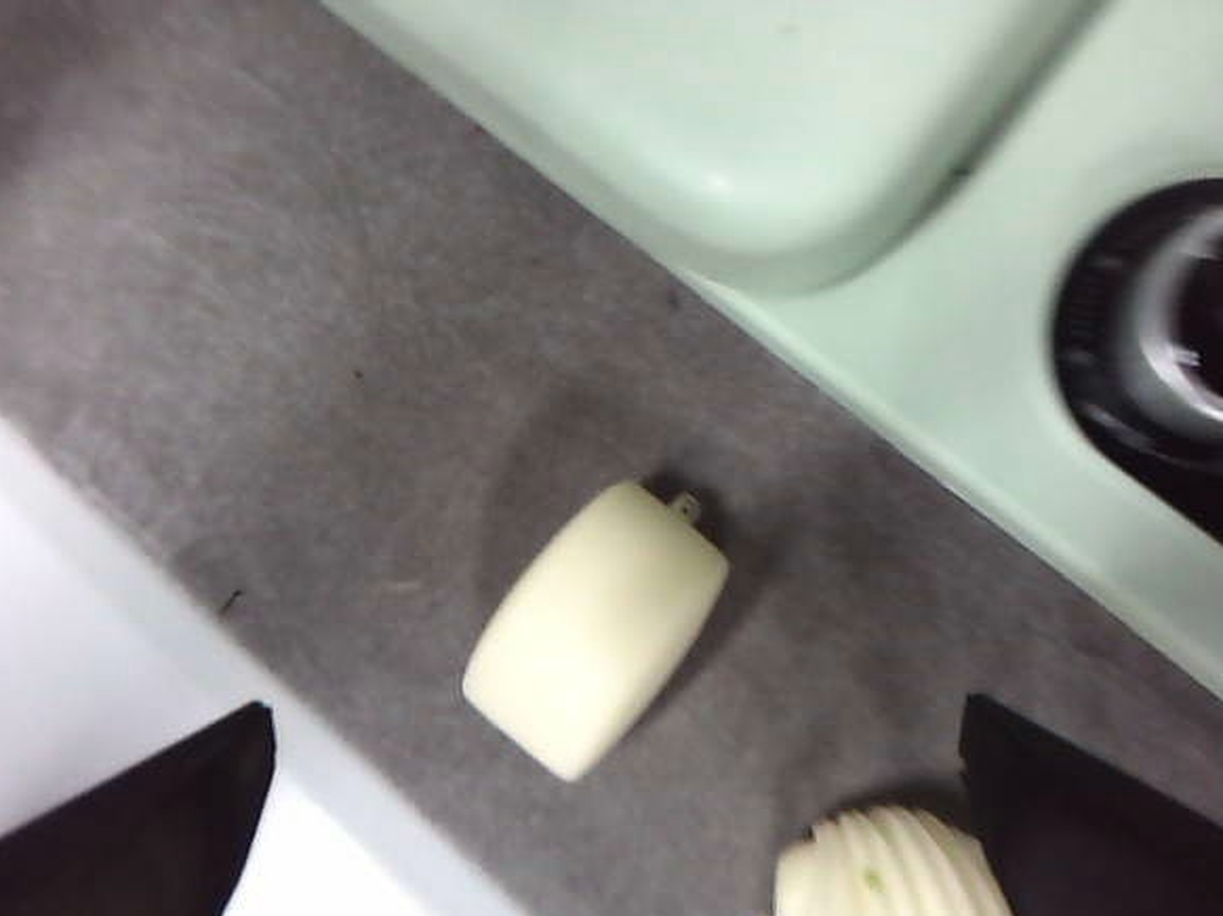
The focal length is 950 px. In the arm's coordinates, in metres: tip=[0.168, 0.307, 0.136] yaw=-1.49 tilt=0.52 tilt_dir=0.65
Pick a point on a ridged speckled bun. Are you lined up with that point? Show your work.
Ridged speckled bun: at (899, 914)
Spot straight below the gripper: (752, 654)
Offset right in the image: about 0.033 m
Offset up in the image: about -0.048 m
Image right, in the arm's axes = (cos(yaw), sin(yaw)) = (cos(-1.49), sin(-1.49)) = (0.081, -0.997)
Image up, in the arm's axes = (-sin(yaw), cos(yaw)) = (0.997, 0.081)
Move = offset right * image right + offset up * image up = 0.033 * (0.081, -0.997) + (-0.048) * (0.997, 0.081) = (-0.045, -0.037) m
Goal = tip + move = (0.168, 0.307) + (-0.045, -0.037) = (0.123, 0.270) m
Length of the move = sqrt((-0.045)^2 + (-0.037)^2) = 0.058 m
Lined up (within 0.02 m)? 0.058 >= 0.02, so no
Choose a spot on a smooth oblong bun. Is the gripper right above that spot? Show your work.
Smooth oblong bun: at (594, 624)
Spot straight below the gripper: (752, 654)
Offset right in the image: about -0.025 m
Offset up in the image: about 0.009 m
Image right, in the arm's axes = (cos(yaw), sin(yaw)) = (cos(-1.49), sin(-1.49)) = (0.081, -0.997)
Image up, in the arm's axes = (-sin(yaw), cos(yaw)) = (0.997, 0.081)
Move = offset right * image right + offset up * image up = -0.025 * (0.081, -0.997) + 0.009 * (0.997, 0.081) = (0.007, 0.026) m
Goal = tip + move = (0.168, 0.307) + (0.007, 0.026) = (0.175, 0.333) m
Length of the move = sqrt(0.007^2 + 0.026^2) = 0.027 m
Lined up (within 0.02 m)? 0.027 >= 0.02, so no
